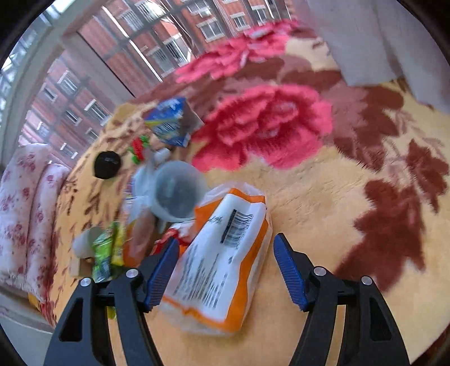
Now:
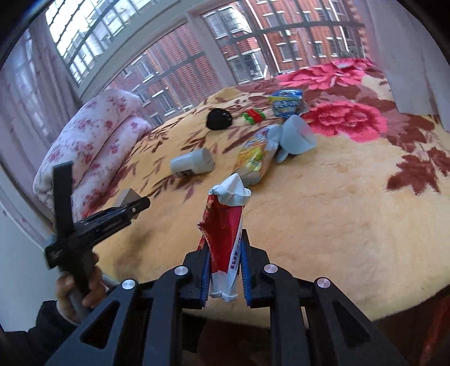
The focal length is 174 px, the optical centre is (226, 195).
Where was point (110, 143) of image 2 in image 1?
[35, 211]
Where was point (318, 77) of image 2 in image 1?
[225, 56]
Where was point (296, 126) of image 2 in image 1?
[165, 190]
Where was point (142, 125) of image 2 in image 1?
[58, 174]
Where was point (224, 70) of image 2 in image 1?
[114, 86]
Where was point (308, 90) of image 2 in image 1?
[210, 80]
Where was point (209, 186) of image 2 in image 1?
hidden
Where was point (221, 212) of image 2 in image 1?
moved
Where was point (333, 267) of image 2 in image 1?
out of view
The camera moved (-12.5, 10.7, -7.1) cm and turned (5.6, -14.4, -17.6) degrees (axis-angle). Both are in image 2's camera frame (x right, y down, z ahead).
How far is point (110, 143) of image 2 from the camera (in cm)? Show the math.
Match in image 1: (35, 211)
Lens distortion: too large to triangulate
Depth by eye ≈ 57.1 cm
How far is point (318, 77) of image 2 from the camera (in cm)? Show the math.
Match in image 1: (225, 56)
Lens distortion: too large to triangulate
Depth by eye ≈ 42.7 cm
